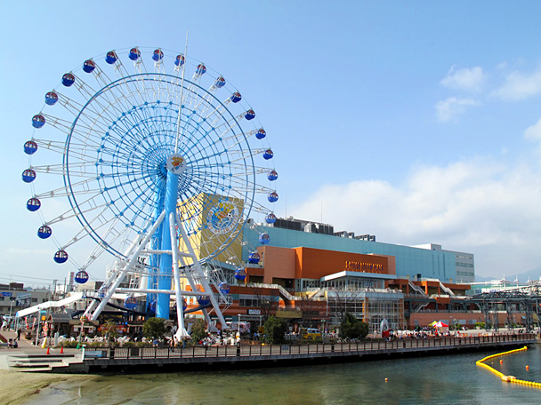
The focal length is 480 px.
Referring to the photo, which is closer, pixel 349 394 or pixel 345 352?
pixel 349 394

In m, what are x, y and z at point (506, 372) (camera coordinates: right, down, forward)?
(21.64, 15.62, 43.48)

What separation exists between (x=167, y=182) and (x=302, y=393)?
3136cm

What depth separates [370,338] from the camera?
58272 millimetres

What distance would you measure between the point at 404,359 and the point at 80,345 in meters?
33.3

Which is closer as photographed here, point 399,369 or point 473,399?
point 473,399

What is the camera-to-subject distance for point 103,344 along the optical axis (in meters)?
41.7

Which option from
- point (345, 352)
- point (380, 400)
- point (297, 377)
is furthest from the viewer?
point (345, 352)

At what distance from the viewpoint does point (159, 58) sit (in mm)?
55135

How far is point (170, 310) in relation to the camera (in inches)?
2577

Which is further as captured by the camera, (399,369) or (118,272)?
(118,272)

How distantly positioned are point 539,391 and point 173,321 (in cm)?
4001

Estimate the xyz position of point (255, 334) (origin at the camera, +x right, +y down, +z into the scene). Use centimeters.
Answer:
(-182, 1630, 5847)

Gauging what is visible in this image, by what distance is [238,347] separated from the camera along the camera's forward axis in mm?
42358

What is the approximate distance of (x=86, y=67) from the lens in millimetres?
48106

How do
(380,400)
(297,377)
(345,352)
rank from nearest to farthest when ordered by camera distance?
(380,400), (297,377), (345,352)

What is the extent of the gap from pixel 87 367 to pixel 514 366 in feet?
133

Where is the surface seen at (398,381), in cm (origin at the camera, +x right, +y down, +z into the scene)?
(1009, 1418, 3750)

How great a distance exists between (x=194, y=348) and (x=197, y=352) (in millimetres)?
495

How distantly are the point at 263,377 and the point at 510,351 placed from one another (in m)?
41.5

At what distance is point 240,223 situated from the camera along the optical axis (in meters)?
59.7

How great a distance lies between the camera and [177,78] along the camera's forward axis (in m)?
55.9

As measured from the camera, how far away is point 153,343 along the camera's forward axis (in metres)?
44.1
